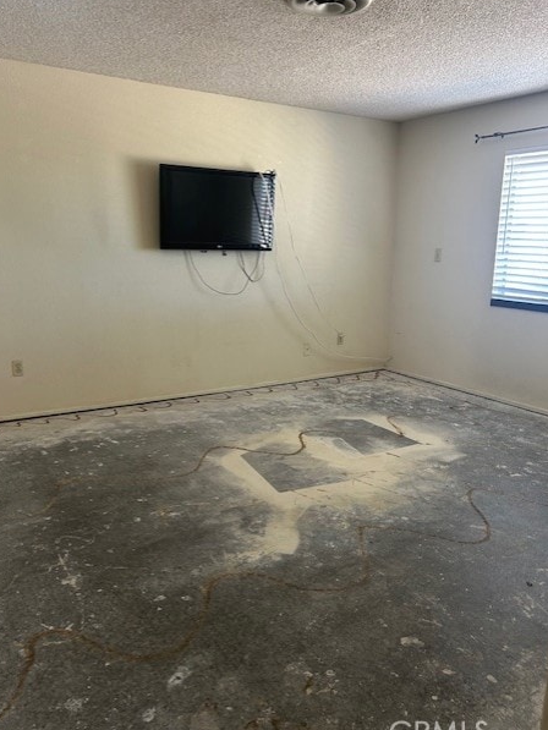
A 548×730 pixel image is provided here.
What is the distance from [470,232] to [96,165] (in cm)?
312

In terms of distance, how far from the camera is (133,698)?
1.59m

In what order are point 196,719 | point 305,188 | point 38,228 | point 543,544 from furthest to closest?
1. point 305,188
2. point 38,228
3. point 543,544
4. point 196,719

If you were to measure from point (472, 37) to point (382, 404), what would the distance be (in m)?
2.64

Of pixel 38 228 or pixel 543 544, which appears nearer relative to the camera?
pixel 543 544

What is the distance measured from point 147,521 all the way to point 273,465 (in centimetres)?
89

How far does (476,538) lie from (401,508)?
39 centimetres

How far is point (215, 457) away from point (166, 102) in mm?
2734

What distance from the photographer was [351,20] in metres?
2.81

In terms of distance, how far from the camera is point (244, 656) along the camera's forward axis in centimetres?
177

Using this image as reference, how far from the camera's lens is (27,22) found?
2939 mm

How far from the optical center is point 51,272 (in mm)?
3995

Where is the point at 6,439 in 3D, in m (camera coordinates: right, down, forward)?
(-1.73, 0.48, 3.63)

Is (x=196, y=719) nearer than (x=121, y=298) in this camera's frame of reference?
Yes

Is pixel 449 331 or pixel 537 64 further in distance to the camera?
pixel 449 331

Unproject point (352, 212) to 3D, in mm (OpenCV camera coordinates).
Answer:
(757, -1467, 5328)

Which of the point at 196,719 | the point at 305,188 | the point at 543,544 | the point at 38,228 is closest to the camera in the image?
the point at 196,719

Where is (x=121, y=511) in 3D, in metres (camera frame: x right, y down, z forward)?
(-0.73, 0.70, 2.69)

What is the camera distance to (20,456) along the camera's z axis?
3.34m

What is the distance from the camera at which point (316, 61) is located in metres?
3.50

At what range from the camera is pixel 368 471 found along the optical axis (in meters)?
3.22

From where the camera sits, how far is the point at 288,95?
14.5 feet

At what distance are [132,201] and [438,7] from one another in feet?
8.13
